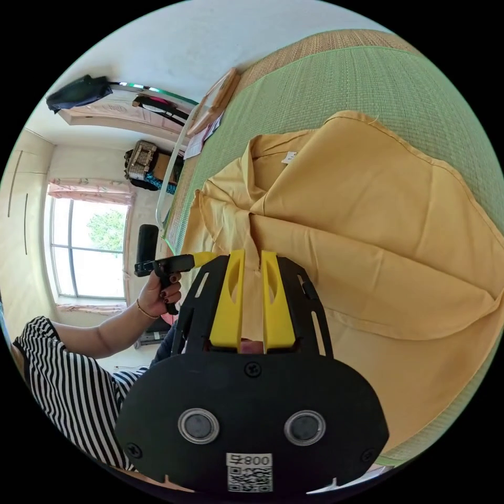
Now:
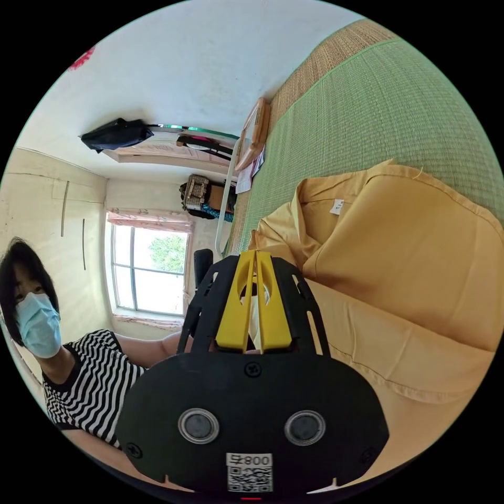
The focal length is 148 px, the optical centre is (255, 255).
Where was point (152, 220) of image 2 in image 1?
[92, 191]
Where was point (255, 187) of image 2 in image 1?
[205, 150]
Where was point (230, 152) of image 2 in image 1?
[185, 117]
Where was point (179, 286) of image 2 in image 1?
[119, 267]
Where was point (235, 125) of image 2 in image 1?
[198, 91]
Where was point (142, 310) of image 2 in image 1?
[82, 296]
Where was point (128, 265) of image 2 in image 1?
[66, 245]
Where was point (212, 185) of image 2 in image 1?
[159, 152]
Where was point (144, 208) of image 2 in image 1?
[85, 177]
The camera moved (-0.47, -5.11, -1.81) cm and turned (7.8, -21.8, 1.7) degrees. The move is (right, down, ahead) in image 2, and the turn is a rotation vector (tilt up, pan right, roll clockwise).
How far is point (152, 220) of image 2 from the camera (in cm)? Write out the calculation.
In image 1: (92, 191)
Lens distortion: too large to triangulate
Depth ≈ 234.8 cm
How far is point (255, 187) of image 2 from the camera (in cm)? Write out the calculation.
In image 1: (205, 150)
Lens distortion: too large to triangulate
Depth ≈ 61.1 cm
